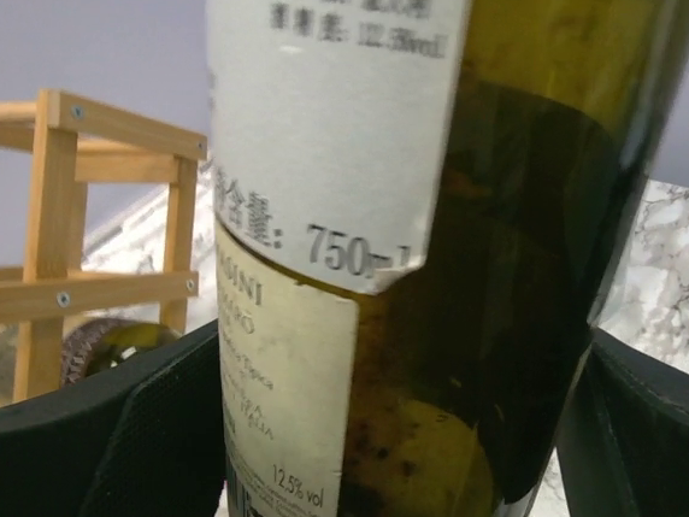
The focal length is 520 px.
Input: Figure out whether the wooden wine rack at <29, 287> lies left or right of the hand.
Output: Left.
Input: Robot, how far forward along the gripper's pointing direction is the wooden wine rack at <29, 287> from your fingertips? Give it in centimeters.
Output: ~8 cm.
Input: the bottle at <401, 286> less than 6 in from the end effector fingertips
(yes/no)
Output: Yes.
